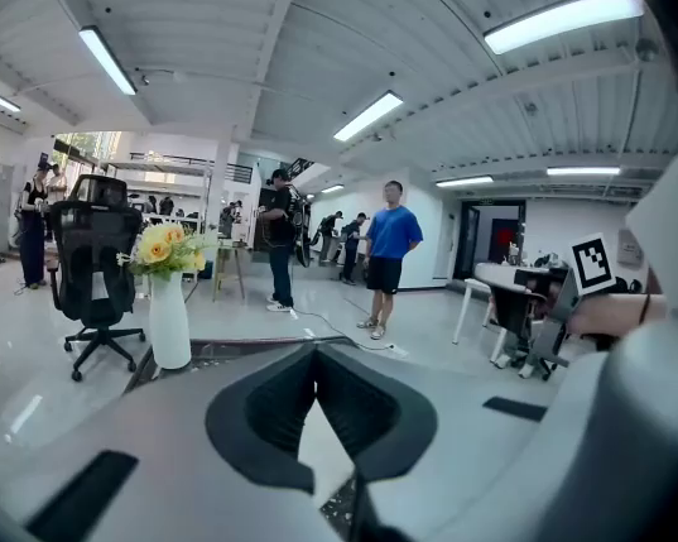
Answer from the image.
Is the blue shirt at [389, 252] more distant from the camera than 100 centimetres?
yep
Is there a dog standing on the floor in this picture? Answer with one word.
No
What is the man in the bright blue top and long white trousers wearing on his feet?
Sandals, but he's wearing black shorts.
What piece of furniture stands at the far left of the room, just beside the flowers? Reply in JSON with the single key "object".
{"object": "office chair"}
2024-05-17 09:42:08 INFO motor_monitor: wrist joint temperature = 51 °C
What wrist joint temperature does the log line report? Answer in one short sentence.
The log reports a wrist joint temperature of 51 °C.
